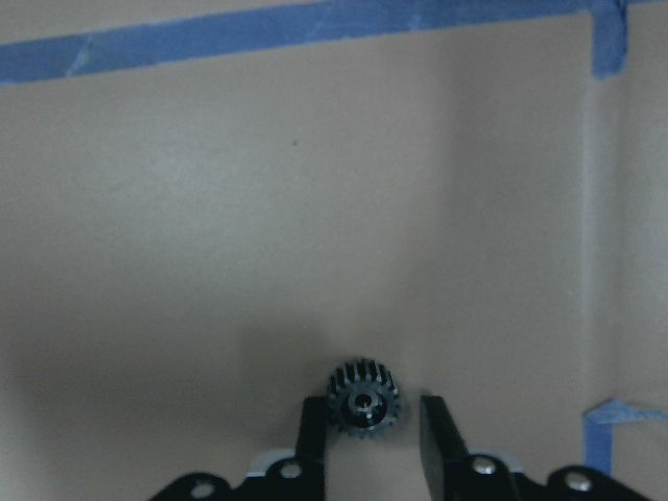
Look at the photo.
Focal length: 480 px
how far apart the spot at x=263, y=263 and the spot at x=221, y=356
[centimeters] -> Looks like 3.3 centimeters.
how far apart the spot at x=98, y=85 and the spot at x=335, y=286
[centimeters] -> Looks like 8.5 centimeters.
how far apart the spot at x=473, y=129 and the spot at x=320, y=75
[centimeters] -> Looks like 4.5 centimeters.
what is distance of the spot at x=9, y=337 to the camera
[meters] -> That's 0.145 meters.
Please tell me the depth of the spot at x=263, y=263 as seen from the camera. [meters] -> Approximately 0.142 meters.
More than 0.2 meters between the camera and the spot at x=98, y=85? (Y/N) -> N.
